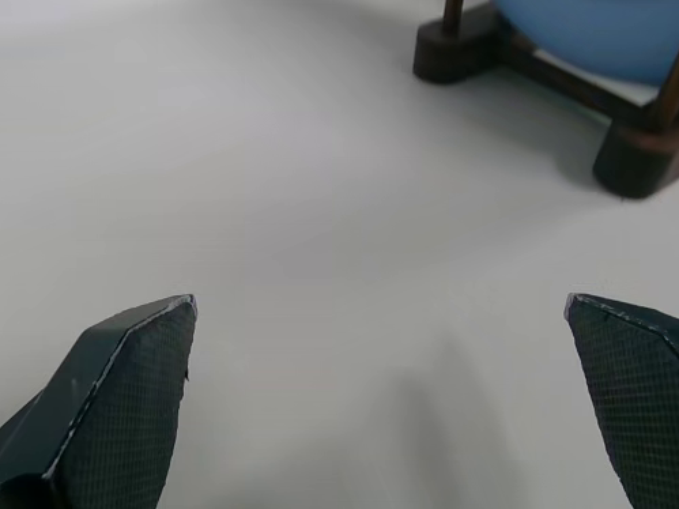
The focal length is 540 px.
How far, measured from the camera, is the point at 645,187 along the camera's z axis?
0.596 ft

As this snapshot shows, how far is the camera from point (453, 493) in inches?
4.47

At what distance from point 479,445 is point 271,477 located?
0.05 metres

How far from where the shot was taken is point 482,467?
11.7cm

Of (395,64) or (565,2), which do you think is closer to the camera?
(565,2)

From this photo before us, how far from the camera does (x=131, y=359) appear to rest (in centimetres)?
7.3

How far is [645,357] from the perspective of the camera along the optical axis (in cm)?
7.8

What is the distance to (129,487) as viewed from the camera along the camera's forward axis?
7.0 cm

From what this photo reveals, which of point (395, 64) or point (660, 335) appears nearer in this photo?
point (660, 335)

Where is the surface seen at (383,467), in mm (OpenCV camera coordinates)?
(9, 47, 117)

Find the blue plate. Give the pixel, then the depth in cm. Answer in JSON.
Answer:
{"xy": [617, 4], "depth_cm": 17.8}

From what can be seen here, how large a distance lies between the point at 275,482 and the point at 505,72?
21.1 centimetres

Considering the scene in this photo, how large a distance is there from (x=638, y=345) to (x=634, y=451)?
0.02 meters

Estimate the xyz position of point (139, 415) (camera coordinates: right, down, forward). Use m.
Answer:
(-0.028, 0.022, 0.074)

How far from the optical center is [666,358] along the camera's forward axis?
73 millimetres

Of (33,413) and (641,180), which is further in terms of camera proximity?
(641,180)

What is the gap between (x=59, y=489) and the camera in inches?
2.19

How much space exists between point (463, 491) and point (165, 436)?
2.56 inches
